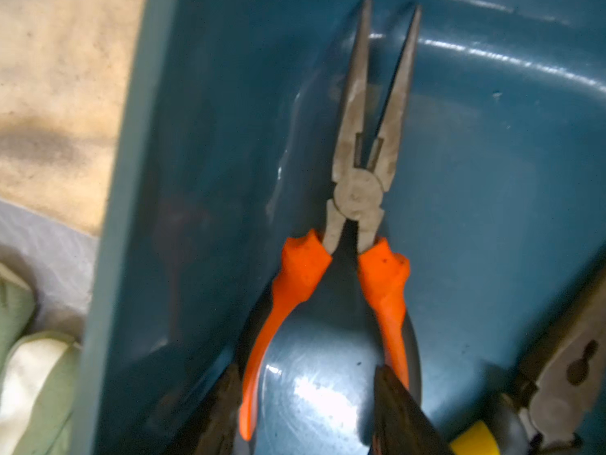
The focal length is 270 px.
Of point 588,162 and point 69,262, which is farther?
point 69,262

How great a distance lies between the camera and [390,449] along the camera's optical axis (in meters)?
0.079

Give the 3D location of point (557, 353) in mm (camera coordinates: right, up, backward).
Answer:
(93, -43, -99)

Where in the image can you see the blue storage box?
(130, 201)

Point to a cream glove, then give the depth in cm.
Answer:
(16,95), 11.0 cm

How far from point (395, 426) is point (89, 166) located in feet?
0.458

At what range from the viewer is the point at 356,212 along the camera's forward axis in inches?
3.48

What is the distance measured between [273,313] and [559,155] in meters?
0.117

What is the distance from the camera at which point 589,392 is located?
10.0cm

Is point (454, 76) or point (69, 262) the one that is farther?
point (69, 262)

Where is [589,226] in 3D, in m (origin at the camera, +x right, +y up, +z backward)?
(0.109, 0.000, -0.103)

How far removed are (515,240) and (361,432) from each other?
9.6cm

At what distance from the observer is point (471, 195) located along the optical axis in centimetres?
10.4

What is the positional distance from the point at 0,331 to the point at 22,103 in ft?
0.291

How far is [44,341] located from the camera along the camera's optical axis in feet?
0.370

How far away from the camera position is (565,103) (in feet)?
0.321

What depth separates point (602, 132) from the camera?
0.098m

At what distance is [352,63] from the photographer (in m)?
0.086
